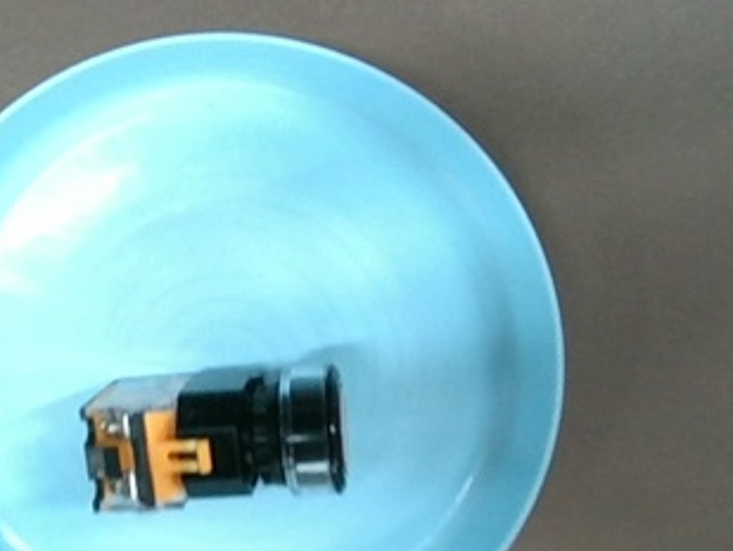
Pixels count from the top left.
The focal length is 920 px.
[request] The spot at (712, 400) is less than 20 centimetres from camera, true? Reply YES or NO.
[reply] NO
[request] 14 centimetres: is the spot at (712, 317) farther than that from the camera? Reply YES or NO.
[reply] YES
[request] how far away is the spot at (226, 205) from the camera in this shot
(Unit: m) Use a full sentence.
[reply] The z-distance from the camera to the spot at (226, 205) is 0.255 metres.
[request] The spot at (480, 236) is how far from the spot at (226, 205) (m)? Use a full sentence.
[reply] As the crow flies, the spot at (226, 205) to the spot at (480, 236) is 0.070 metres.
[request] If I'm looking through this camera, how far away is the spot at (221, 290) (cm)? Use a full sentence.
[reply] The spot at (221, 290) is at a depth of 25.9 centimetres.
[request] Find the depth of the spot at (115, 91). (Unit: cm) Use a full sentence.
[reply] The camera is separated from the spot at (115, 91) by 24.4 centimetres.
